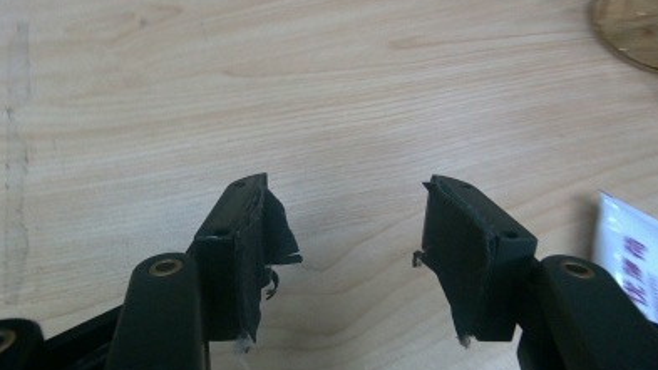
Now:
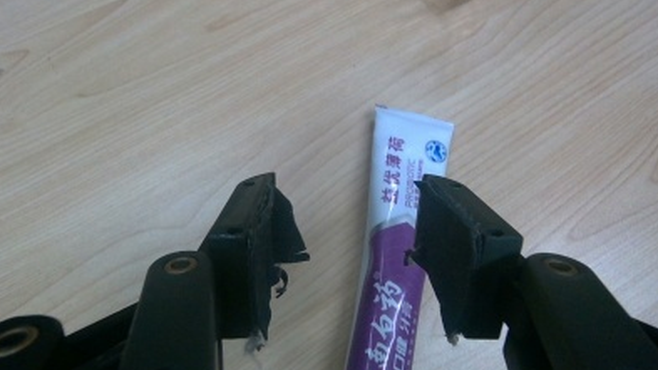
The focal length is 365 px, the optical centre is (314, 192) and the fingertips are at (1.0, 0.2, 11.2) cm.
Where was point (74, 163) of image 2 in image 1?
[199, 145]
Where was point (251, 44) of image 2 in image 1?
[441, 75]
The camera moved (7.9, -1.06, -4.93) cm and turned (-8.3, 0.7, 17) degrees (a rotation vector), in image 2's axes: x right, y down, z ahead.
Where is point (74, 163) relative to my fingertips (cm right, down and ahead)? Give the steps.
Same point in image 1: (199, 145)
Lens distortion: small
Corrected for the turn = (199, 145) rotated by (8.3, -0.7, -17) degrees = (175, 128)
Disparity in x = 175 - 74 = 101 px
Pixels from centre = 175 - 314 = -139 px
Depth = (focal length * move right - pixels from centre * move ahead) / disparity = (365 * 7.9 - (-139) * (-4.93)) / 101 = (2883.5 - 685.27) / 101 = 2198.23 / 101 = 21.8 cm
Right of the camera ≈ -14.5 cm
Down from the camera ≈ -1.8 cm
From the fingertips = (right, down, depth) - fingertips = (-14.5, -1.8, 21.8) - (1.0, 0.2, 11.2) = (-15.5, -2.0, 10.6) cm
Between the fingers? no
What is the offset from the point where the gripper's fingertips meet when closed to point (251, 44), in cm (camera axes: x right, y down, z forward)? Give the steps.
Same point in image 1: (441, 75)
Lens distortion: small
Corrected for the turn = (441, 75) rotated by (8.3, -0.7, -17) degrees = (394, -20)
Disparity in x = 394 - 251 = 143 px
Pixels from centre = 394 - 314 = 80 px
Depth = (focal length * move right - pixels from centre * move ahead) / disparity = (365 * 7.9 - 80 * (-4.93)) / 143 = (2883.5 - (-394.4)) / 143 = 3277.9 / 143 = 22.9 cm
Right of the camera = (x - centre x) * depth / focal length = (251 - 314) * 22.9 / 365 = -4.0 cm
Down from the camera = (y - centre y) * depth / focal length = (44 - 192) * 22.9 / 365 = -9.3 cm
From the fingertips = (right, down, depth) - fingertips = (-4.0, -9.3, 22.9) - (1.0, 0.2, 11.2) = (-5.0, -9.5, 11.7) cm
Between the fingers? no
